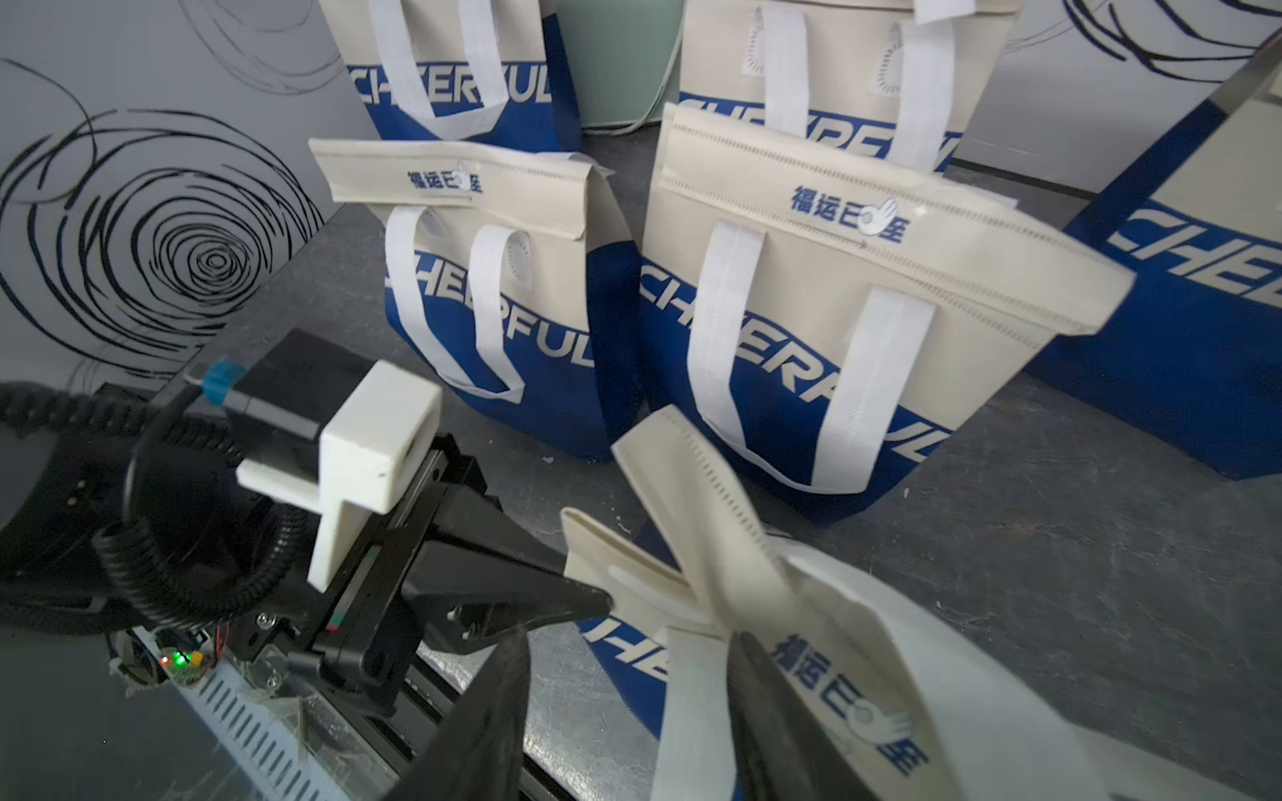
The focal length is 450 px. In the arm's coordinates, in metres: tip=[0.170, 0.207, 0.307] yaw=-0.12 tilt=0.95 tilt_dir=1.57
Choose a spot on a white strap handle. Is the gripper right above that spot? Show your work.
White strap handle: at (465, 123)
Going straight down, the gripper lands at: (694, 649)
Error right in the picture ≈ -0.160 m
Error up in the picture ≈ 0.366 m
Picture right, in the arm's axes = (cos(yaw), sin(yaw)) = (cos(-0.12), sin(-0.12)) = (0.993, -0.120)
Picture up, in the arm's axes = (-sin(yaw), cos(yaw)) = (0.120, 0.993)
Move = error right × picture right + error up × picture up = -0.160 × (0.993, -0.120) + 0.366 × (0.120, 0.993) = (-0.115, 0.383) m
Goal = tip + move = (0.170, 0.207) + (-0.115, 0.383) = (0.055, 0.590) m
Distance to move = √((-0.115)² + 0.383²) = 0.400 m
Lined up (within 0.02 m)? 0.400 ≥ 0.02, so no
